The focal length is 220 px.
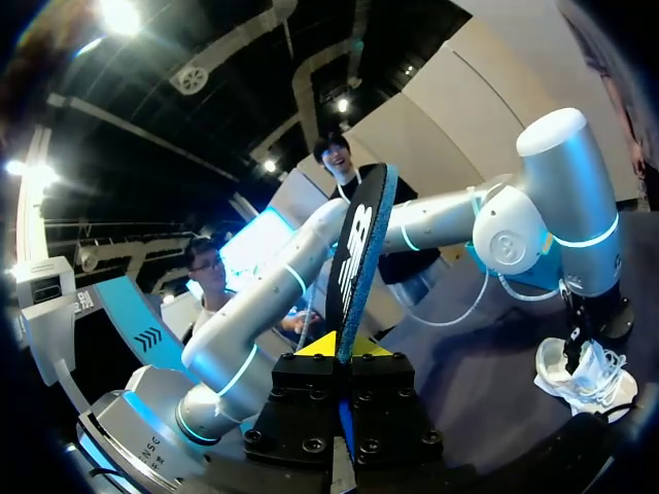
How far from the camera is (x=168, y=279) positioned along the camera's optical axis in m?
4.600

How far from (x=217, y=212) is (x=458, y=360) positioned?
599.2 centimetres

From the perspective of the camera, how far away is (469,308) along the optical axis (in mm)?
649

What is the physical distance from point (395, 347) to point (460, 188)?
1863 millimetres

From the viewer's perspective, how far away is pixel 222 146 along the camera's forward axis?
355.3 centimetres

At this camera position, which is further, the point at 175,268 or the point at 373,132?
the point at 175,268

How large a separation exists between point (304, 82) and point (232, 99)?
1.527 meters

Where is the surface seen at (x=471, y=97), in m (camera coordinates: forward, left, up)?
(1.440, -1.242, 1.530)

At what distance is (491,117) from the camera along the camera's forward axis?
1.453 metres

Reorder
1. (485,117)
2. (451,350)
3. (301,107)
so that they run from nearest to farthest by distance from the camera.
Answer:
(451,350) → (485,117) → (301,107)

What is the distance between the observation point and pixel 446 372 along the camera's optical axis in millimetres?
514

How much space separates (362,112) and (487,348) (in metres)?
5.489

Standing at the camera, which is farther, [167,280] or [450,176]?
[167,280]

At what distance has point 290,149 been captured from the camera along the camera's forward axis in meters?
4.874

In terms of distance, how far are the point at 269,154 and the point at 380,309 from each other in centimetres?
459.3

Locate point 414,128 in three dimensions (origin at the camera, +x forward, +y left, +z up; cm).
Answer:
(190.9, -73.0, 130.3)

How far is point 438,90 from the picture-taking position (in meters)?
1.595

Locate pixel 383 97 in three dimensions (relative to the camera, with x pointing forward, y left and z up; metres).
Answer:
(4.074, -0.918, 3.657)

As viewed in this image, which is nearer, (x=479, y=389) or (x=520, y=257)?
(x=520, y=257)

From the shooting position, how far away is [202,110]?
99.94 inches

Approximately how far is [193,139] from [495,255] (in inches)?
178.50

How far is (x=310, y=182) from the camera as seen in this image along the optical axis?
5.758ft

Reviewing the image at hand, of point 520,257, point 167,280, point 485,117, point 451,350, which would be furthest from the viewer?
point 167,280
